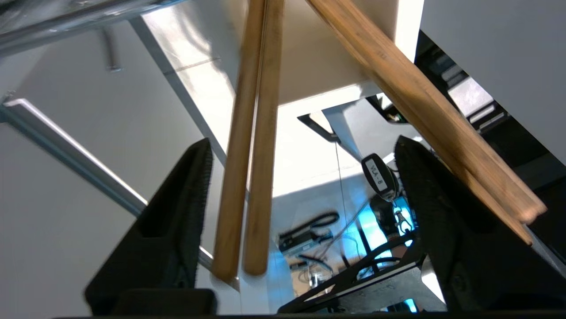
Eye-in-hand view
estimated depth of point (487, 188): 87 mm
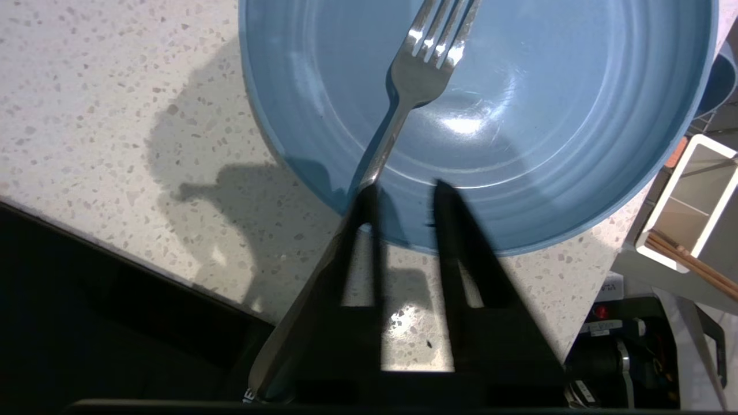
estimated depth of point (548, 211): 168 mm
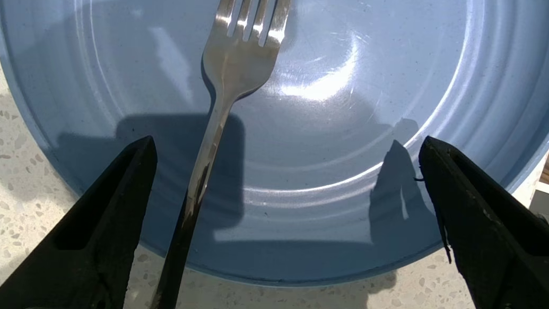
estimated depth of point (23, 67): 110 mm
